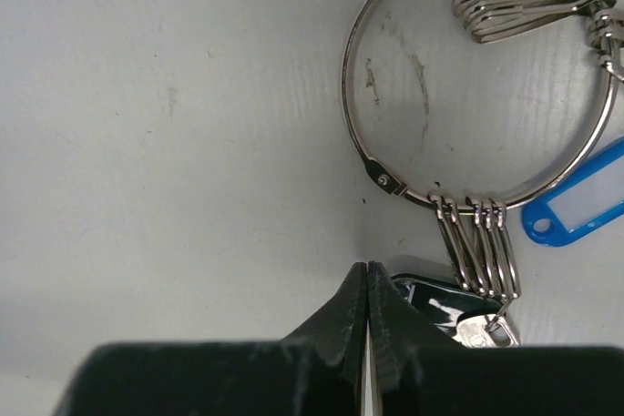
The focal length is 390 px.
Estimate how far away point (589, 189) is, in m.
0.128
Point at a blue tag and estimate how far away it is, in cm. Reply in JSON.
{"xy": [581, 204], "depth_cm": 13.0}
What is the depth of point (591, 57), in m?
0.114
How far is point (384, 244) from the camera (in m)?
0.153
